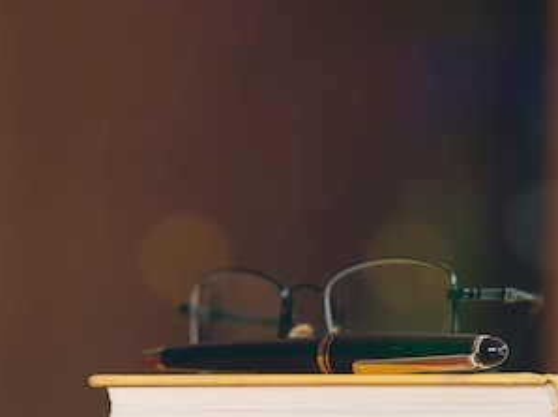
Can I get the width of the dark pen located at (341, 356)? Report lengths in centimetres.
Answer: 1.3 cm
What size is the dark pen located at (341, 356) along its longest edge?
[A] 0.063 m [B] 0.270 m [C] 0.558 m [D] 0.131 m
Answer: D
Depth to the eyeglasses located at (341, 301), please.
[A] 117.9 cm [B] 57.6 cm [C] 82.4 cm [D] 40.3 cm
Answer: C
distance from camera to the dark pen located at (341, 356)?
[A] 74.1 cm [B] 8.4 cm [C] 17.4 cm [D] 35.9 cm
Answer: A
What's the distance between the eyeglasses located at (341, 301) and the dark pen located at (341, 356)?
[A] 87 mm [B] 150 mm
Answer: A
